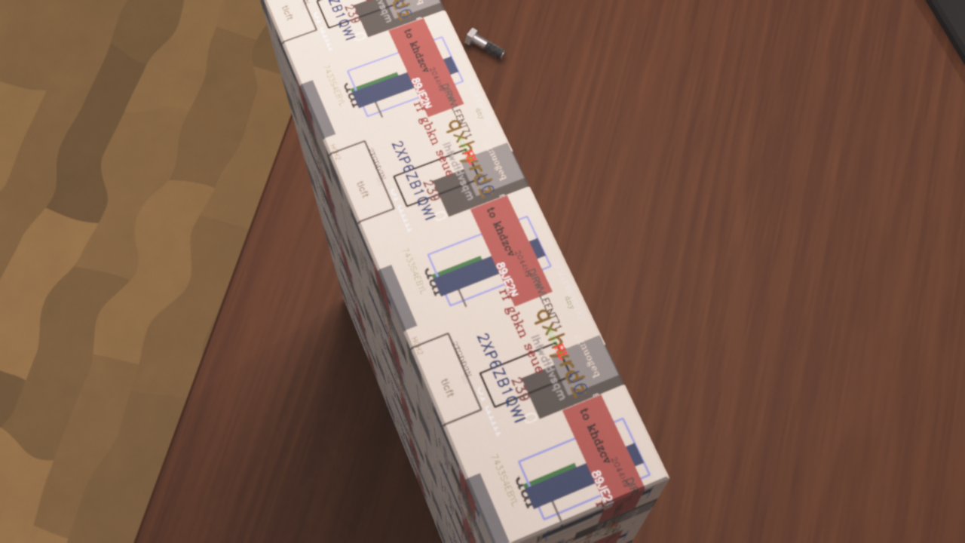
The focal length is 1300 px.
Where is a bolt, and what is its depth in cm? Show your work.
Location: (484, 44)
Endpoints: (466, 33), (504, 56)
Size in pixels = √((504 − 466)² + (56 − 33)²) = 44 px
Physical size ≈ 2.5 cm
Distance from the camera = focal length × physical size / size in pixels = 1300 × 2.5 / 44 = 73.9 cm
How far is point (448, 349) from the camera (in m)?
0.366
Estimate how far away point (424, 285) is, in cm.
37.4
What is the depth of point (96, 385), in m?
1.346
